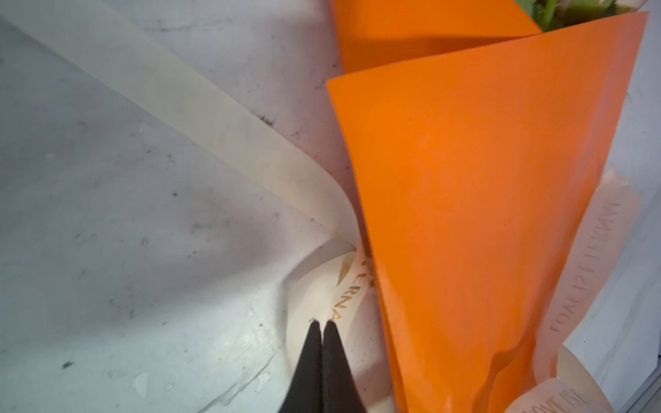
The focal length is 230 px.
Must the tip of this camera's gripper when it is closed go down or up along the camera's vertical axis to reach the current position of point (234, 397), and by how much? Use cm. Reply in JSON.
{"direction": "down", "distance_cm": 4.4}

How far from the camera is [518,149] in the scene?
0.424ft

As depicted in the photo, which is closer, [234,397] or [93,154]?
[93,154]

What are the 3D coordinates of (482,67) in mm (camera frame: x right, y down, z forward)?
(74, -59, 108)

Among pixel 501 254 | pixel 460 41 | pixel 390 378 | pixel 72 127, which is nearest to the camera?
pixel 72 127

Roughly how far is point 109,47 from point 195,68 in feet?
0.096

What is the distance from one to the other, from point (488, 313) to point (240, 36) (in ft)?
0.661

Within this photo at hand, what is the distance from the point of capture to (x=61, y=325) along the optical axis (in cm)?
9.2

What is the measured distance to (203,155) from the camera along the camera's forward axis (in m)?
0.106

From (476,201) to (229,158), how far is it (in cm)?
12.8

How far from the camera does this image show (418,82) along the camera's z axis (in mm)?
97

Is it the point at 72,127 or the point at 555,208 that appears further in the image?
the point at 555,208

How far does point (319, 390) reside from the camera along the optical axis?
2.50 inches

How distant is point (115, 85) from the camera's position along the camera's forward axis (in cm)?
9.2

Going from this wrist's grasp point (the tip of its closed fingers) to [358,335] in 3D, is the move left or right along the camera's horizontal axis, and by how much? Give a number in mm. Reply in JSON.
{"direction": "right", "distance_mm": 23}

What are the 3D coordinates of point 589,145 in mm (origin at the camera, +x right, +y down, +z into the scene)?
(182, -37, 159)

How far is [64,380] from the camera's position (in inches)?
3.68

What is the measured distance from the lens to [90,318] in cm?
9.5

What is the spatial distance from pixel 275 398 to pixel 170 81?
159 mm

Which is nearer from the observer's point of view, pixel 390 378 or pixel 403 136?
pixel 403 136

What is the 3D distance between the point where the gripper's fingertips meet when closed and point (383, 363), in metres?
0.094

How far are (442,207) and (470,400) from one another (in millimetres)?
131

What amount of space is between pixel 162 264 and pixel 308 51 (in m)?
0.118

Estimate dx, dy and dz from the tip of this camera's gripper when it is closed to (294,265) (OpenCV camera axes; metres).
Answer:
(-0.016, -0.019, 0.035)

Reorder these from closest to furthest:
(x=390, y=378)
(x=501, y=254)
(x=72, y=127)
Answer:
(x=72, y=127), (x=501, y=254), (x=390, y=378)

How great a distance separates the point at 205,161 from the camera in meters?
0.107

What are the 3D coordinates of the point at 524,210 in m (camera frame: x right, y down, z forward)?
(0.123, 0.004, 0.142)
